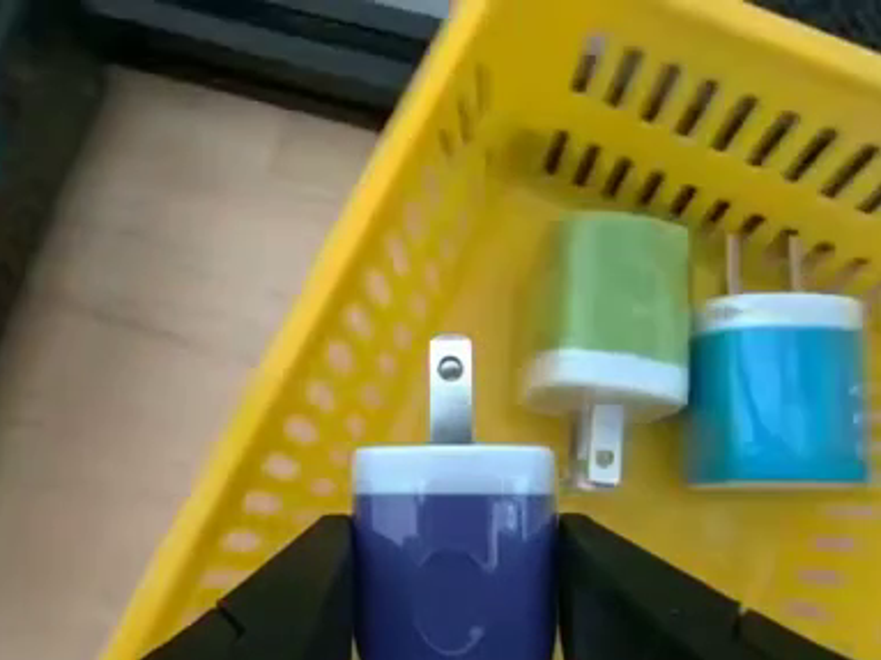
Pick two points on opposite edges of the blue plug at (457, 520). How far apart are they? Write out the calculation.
Physical span ≈ 2.8 cm
Opposite edges: (355, 520), (553, 520)
Span in pixels = 553 - 355 = 198 px
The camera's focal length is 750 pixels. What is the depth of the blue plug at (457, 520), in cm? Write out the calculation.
Depth = focal length · physical span / span in pixels = 750 · 2.8 / 198 = 10.6 cm
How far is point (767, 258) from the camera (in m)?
0.160
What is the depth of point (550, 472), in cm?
10.6
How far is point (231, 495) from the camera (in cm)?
11.3
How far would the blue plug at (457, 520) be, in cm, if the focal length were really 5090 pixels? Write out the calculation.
Depth = focal length · physical span / span in pixels = 5090 · 2.8 / 198 = 72.0 cm
